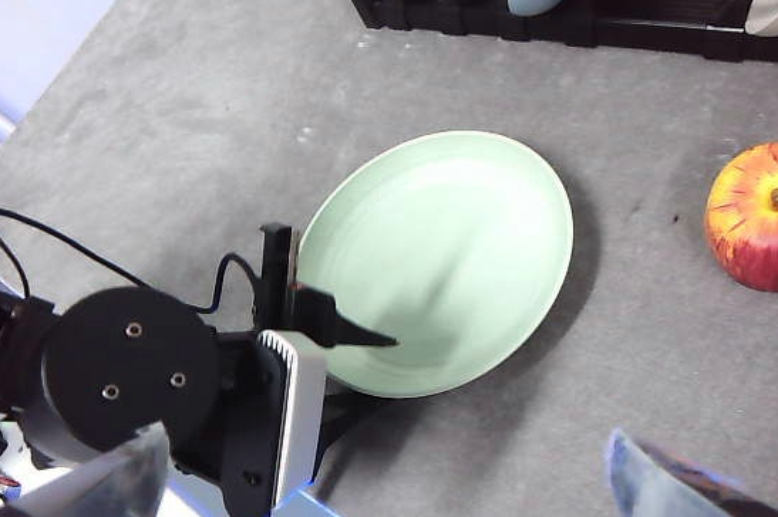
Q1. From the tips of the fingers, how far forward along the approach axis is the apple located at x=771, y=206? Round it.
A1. Close to 7 inches.

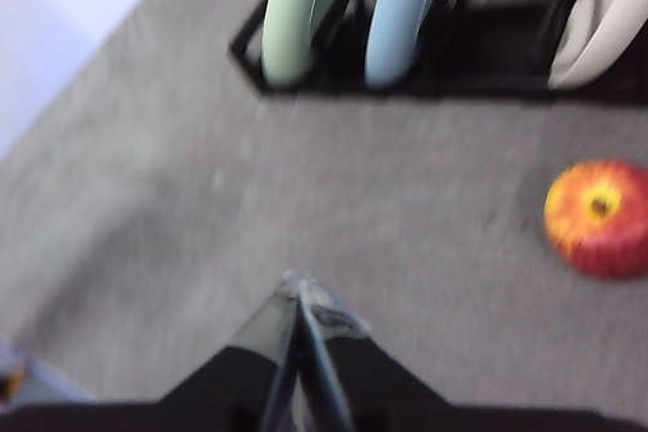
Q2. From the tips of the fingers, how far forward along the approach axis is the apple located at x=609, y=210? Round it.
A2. Close to 8 inches.

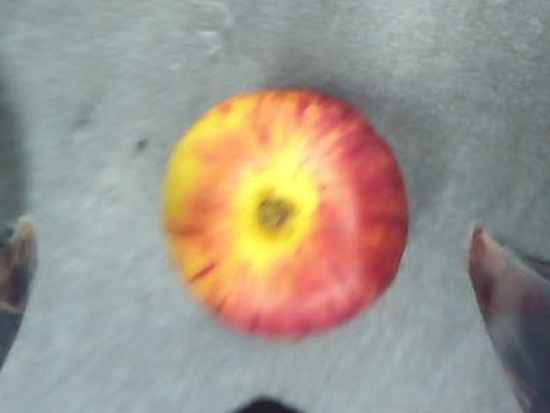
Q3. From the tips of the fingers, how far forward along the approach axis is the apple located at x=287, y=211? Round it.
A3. Close to 1 inch.

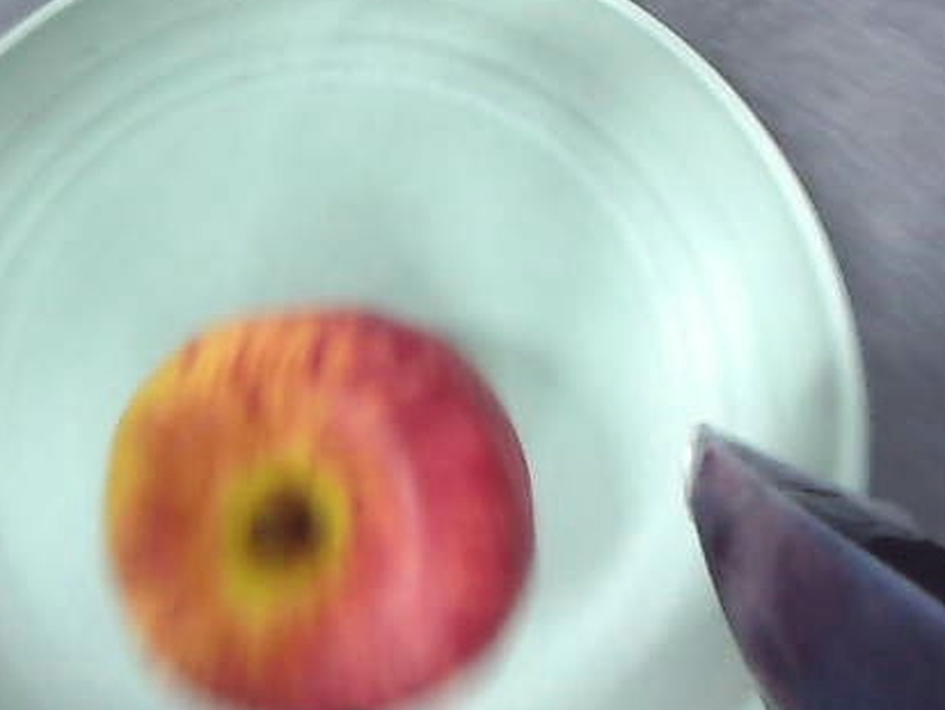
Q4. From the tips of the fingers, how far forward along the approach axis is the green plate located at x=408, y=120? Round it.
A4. Close to 4 inches.

